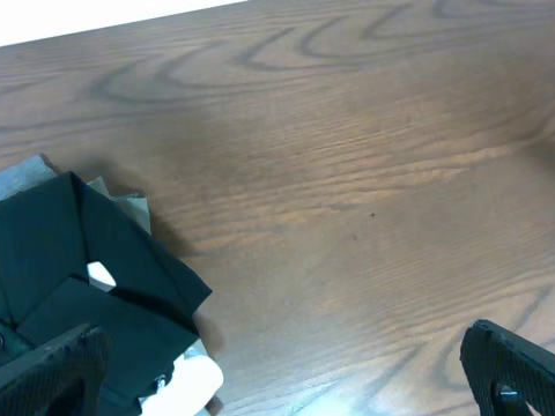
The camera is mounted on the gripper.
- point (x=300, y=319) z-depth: 43.1 cm
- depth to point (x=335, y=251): 45.9 cm
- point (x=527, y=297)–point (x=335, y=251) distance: 25.4 cm
